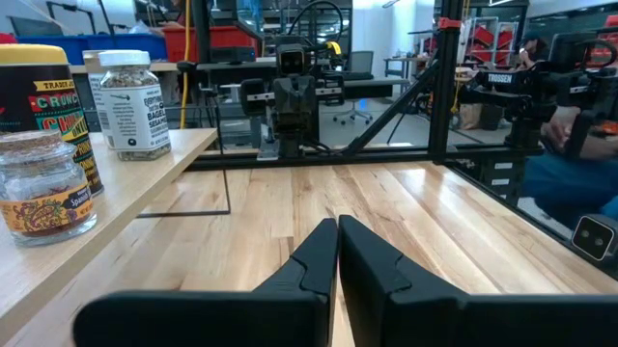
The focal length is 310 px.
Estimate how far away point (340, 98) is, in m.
0.60
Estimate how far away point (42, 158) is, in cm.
18.1
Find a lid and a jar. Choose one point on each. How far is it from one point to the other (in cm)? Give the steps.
Lid: pixel (123, 57), depth ≈ 29.0 cm
Jar: pixel (45, 203), depth ≈ 18.3 cm
Difference across the image ≈ 13.0 cm
Depth difference = 29.0 − 18.3 = 10.7 cm
Straight-line distance = √(difference across the image² + depth difference²) = √(13.0² + 10.7²) = 16.8 cm
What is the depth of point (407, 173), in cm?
75.2
